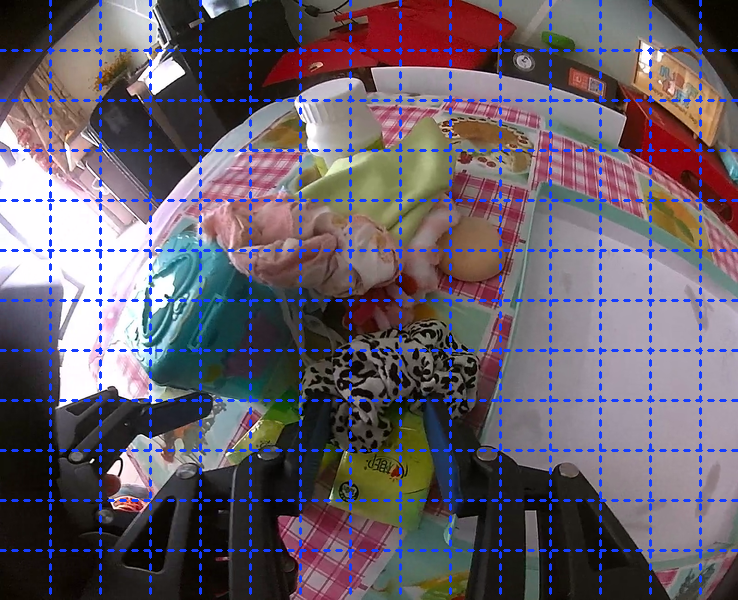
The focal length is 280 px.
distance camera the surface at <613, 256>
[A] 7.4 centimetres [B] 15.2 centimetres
B
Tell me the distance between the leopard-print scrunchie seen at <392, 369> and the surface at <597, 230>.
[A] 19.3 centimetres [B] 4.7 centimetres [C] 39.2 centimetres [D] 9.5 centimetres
A
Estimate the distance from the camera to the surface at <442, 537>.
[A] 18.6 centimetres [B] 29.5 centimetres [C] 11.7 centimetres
C
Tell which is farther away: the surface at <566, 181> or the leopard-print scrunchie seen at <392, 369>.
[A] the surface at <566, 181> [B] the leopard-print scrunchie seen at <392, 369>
A
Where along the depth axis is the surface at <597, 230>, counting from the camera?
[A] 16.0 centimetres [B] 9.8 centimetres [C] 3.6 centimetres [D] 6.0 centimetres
A
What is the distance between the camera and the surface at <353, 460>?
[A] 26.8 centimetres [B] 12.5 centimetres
B
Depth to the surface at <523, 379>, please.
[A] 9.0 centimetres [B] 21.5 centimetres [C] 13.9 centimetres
C
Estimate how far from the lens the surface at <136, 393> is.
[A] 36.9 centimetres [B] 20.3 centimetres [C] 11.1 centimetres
B
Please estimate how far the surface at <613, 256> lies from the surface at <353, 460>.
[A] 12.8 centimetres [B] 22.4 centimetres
B
